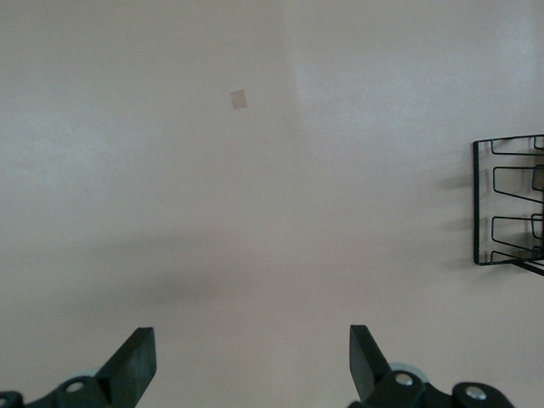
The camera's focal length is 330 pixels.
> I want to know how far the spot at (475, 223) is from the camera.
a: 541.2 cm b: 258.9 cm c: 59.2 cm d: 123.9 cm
c: 59.2 cm
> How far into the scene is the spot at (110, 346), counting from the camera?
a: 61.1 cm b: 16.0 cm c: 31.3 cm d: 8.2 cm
a: 61.1 cm
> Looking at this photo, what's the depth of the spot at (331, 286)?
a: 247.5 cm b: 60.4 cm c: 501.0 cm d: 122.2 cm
b: 60.4 cm
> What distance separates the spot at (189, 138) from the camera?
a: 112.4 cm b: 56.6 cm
b: 56.6 cm
